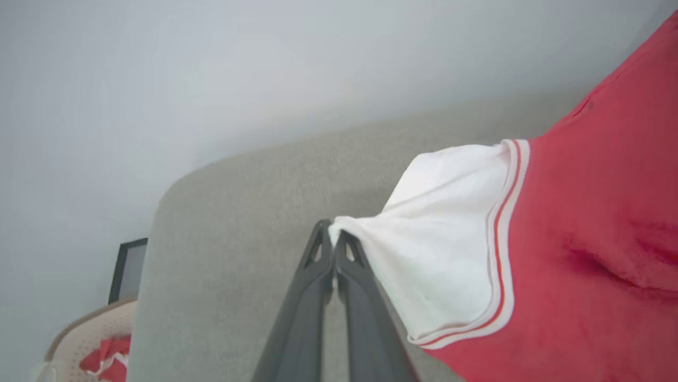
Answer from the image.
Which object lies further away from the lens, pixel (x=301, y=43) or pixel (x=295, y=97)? pixel (x=295, y=97)
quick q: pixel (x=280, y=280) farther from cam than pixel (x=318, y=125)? no
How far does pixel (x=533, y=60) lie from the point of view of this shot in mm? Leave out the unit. 476
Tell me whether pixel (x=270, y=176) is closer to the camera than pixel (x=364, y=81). yes
